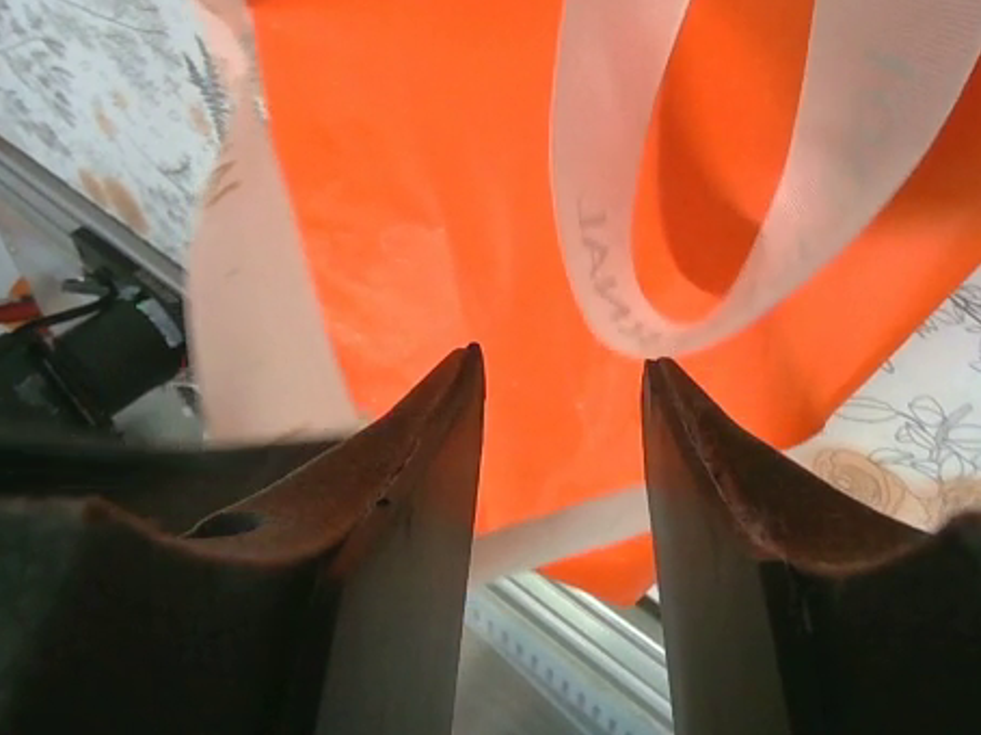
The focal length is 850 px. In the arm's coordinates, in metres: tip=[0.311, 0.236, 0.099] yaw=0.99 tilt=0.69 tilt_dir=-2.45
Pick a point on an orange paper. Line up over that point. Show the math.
Orange paper: pixel (415, 70)
Where the gripper would land: (759, 189)
Error right in the image ≈ -0.108 m
Error up in the image ≈ -0.003 m
Image right, in the arm's axes = (cos(yaw), sin(yaw)) = (cos(0.99), sin(0.99)) = (0.549, 0.836)
Image up, in the arm's axes = (-sin(yaw), cos(yaw)) = (-0.836, 0.549)
Move = error right × image right + error up × image up = -0.108 × (0.549, 0.836) + (-0.003) × (-0.836, 0.549) = (-0.057, -0.092) m
Target = tip + move = (0.311, 0.236) + (-0.057, -0.092) = (0.254, 0.144) m
Distance to move = √((-0.057)² + (-0.092)²) = 0.108 m
Lined up before moving (within 0.02 m)? 0.108 ≥ 0.02, so no
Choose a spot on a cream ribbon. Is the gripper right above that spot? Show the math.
Cream ribbon: pixel (887, 70)
Where the gripper would land: (759, 189)
Error right in the image ≈ 0.021 m
Error up in the image ≈ 0.035 m
Image right, in the arm's axes = (cos(yaw), sin(yaw)) = (cos(0.99), sin(0.99)) = (0.549, 0.836)
Image up, in the arm's axes = (-sin(yaw), cos(yaw)) = (-0.836, 0.549)
Move = error right × image right + error up × image up = 0.021 × (0.549, 0.836) + 0.035 × (-0.836, 0.549) = (-0.018, 0.037) m
Target = tip + move = (0.311, 0.236) + (-0.018, 0.037) = (0.293, 0.273) m
Distance to move = √((-0.018)² + 0.037²) = 0.041 m
Lined up (within 0.02 m)? 0.041 ≥ 0.02, so no
